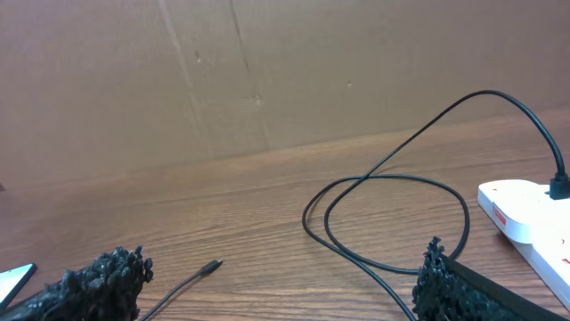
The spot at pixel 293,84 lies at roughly 59.5cm from the camera.
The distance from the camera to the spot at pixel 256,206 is 46.8cm.
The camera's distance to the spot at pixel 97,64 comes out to 63.9cm.
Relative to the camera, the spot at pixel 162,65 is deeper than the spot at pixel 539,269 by 35.9cm.
